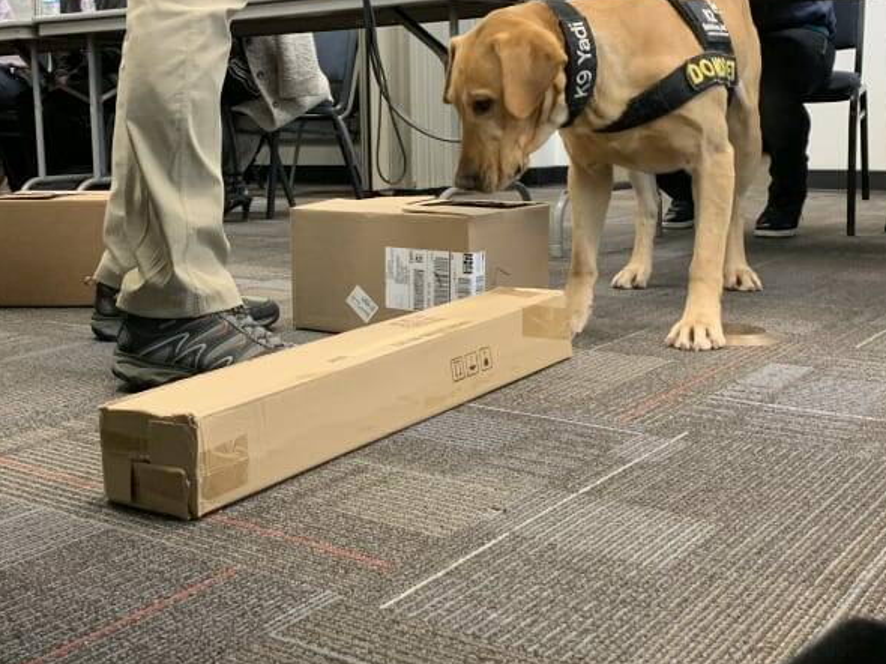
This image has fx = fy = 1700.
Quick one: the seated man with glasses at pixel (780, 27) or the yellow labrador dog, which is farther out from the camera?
The seated man with glasses
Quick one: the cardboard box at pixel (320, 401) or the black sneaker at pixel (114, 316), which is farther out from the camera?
The black sneaker
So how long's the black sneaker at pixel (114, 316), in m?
0.31 metres
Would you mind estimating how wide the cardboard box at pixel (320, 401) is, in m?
0.15 metres
